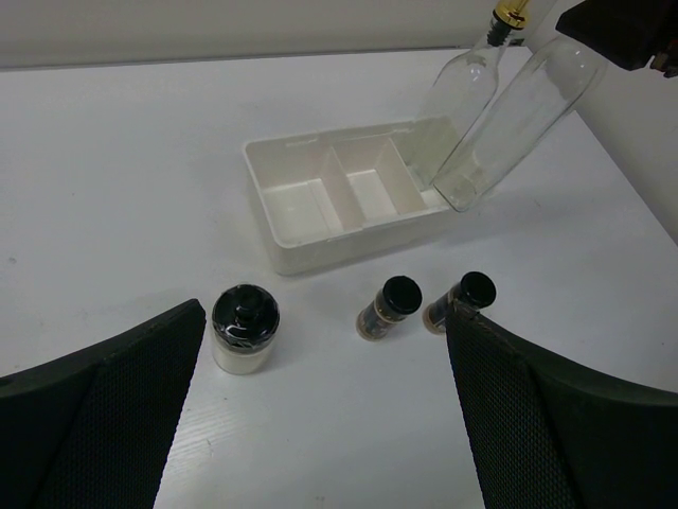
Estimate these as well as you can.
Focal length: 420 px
### Taking depth into account, what's the distance between the surface at column 144, row 186 and the surface at column 119, row 341?
46 cm

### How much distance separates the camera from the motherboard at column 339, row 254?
I don't see the motherboard anywhere in the frame.

### Estimate how far from the lens the surface at column 274, row 232 is.
42 cm

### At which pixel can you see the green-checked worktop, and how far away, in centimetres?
I can't tell, because I don't see any green-checked worktop.

### please estimate depth for the worktop at column 128, row 159
52 cm

